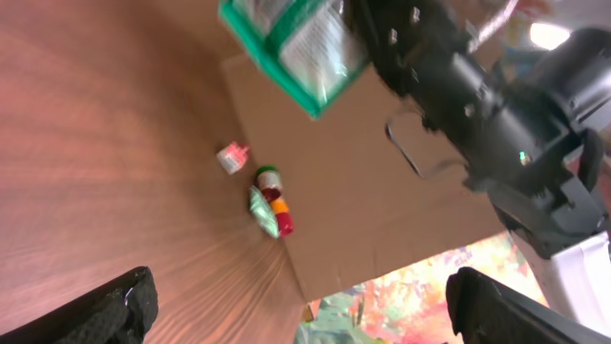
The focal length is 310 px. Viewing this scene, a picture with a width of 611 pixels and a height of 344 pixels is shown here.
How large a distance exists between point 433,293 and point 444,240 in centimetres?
170.0

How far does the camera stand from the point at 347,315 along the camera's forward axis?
239.9cm

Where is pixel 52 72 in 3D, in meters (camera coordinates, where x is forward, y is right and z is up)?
(0.324, -0.269, 0.106)

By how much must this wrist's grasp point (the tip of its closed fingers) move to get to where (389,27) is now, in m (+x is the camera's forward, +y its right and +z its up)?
(0.137, 0.064, 0.143)

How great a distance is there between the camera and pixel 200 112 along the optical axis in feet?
2.226

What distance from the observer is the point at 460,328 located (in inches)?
3.66

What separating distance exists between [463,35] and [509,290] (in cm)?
19.6

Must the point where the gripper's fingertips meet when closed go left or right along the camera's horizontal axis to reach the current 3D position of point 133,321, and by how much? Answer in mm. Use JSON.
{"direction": "left", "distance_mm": 46}

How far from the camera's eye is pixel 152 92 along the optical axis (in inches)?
19.99

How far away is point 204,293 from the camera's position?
43.9cm

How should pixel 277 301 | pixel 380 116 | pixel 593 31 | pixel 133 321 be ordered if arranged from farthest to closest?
pixel 380 116
pixel 277 301
pixel 593 31
pixel 133 321

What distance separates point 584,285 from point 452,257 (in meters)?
2.052

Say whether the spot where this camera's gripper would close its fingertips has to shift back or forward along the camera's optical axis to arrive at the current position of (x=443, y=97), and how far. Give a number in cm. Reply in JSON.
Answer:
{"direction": "forward", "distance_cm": 14.3}

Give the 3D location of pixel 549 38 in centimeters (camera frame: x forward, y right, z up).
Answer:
(157.9, 125.3, 69.1)

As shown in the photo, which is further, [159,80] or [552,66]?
[159,80]

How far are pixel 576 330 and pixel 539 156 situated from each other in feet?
0.749

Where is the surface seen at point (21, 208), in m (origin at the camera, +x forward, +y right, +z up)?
(0.244, -0.227, -0.029)

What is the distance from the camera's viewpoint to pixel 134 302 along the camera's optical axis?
83mm

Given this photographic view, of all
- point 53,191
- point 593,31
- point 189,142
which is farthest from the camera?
point 189,142

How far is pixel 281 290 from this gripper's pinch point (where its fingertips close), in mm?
700

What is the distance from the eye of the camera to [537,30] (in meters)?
1.599

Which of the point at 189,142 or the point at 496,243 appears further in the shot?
the point at 496,243

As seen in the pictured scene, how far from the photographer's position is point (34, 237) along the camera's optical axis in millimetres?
245

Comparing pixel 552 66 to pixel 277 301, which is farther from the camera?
pixel 277 301

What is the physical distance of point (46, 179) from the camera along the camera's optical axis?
27.3cm

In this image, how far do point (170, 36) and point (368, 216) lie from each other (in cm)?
67.8

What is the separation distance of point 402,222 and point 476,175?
652 millimetres
